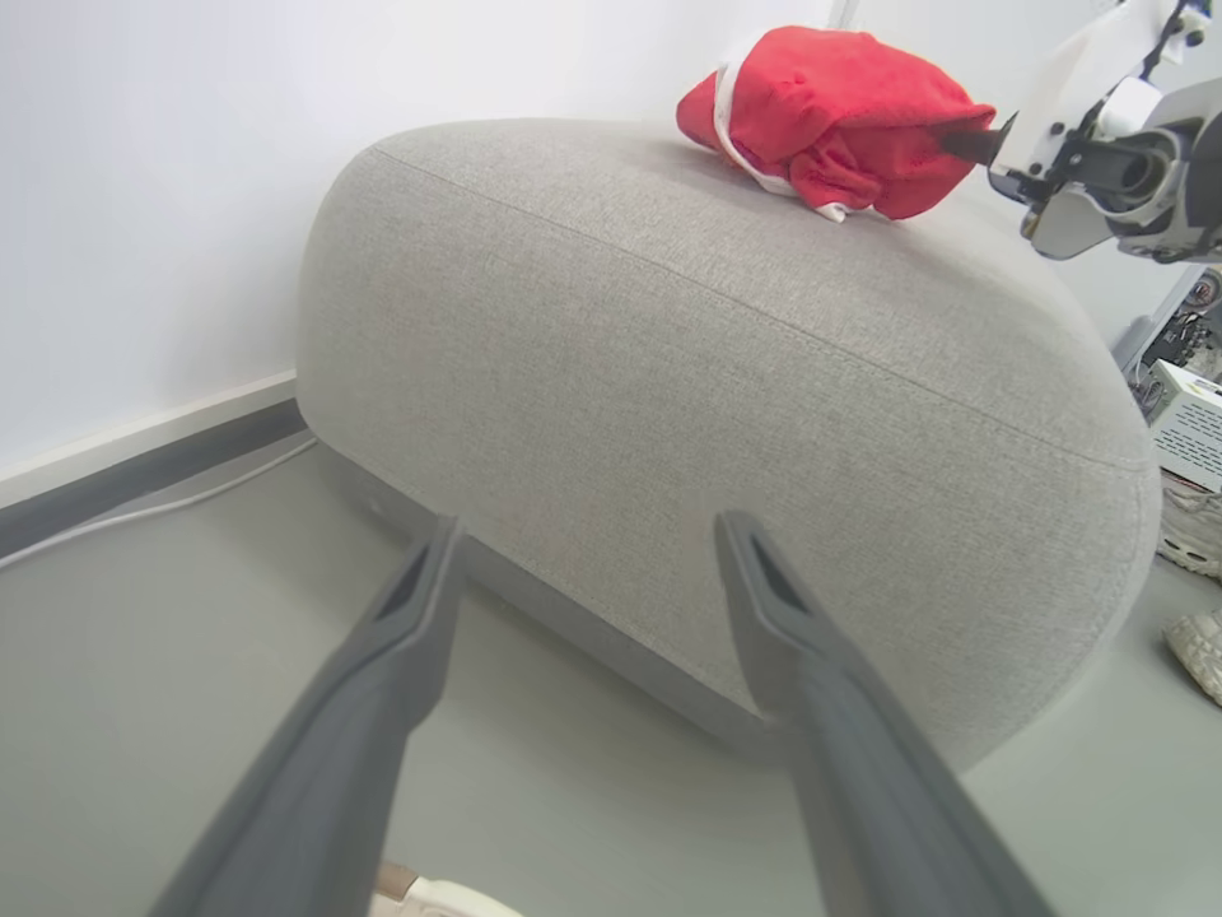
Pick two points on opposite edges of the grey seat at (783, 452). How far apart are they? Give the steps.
Physical size: about 51.6 cm
Edges: (298, 324), (1149, 550)
Apparent size = sqrt((1149 - 298)^2 + (550 - 324)^2) = 880 px
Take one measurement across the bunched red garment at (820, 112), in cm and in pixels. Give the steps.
Physical size: about 15.3 cm
Edges: (724, 68), (961, 178)
Apparent size = sqrt((961 - 724)^2 + (178 - 68)^2) = 261 px
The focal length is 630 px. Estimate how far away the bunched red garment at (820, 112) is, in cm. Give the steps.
Depth = focal length * physical size / apparent size = 630 * 15.3 / 261 = 36.9 cm
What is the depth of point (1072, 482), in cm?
27.6
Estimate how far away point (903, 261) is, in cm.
35.0
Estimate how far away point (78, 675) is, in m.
0.407
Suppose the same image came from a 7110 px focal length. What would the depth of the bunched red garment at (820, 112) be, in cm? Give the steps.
Depth = focal length * physical size / apparent size = 7110 * 15.3 / 261 = 416.8 cm
